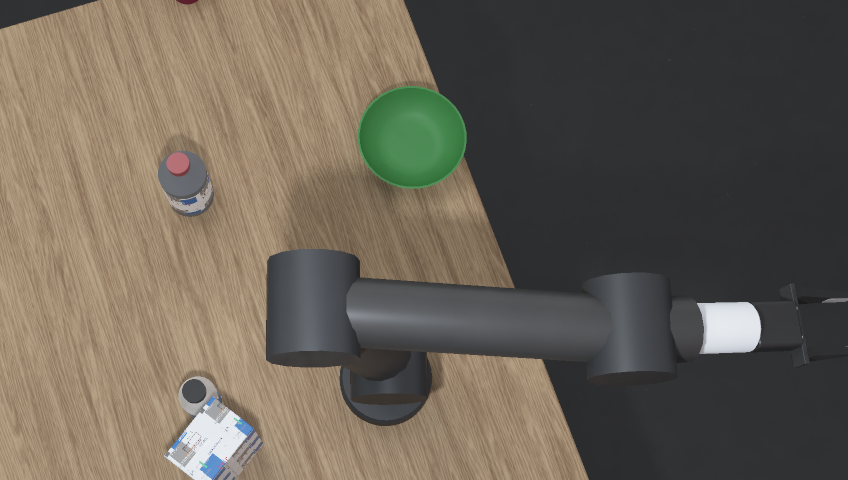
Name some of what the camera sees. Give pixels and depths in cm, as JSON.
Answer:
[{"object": "bottle", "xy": [197, 394], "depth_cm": 161.0}]

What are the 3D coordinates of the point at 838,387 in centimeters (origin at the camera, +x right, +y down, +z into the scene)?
(89.7, 31.9, 271.2)

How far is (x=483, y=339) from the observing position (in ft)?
4.271

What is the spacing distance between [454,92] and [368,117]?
1.042 metres

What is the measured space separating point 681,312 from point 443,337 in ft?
0.856

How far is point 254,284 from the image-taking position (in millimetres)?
1787

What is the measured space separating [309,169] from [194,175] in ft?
0.644

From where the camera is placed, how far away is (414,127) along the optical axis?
186.0cm

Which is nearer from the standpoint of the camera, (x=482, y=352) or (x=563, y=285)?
(x=482, y=352)

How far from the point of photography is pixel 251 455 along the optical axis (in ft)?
5.565

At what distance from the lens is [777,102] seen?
288.6 cm

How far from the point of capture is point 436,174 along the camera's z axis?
1826 mm

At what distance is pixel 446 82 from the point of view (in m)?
2.857

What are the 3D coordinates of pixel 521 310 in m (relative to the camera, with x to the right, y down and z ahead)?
(0.102, 0.073, 1.306)

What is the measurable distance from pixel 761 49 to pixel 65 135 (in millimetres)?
1728

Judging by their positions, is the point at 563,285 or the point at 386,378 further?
the point at 563,285

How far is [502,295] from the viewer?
1.314 m

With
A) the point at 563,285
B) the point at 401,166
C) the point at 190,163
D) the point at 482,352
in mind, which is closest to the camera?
the point at 482,352
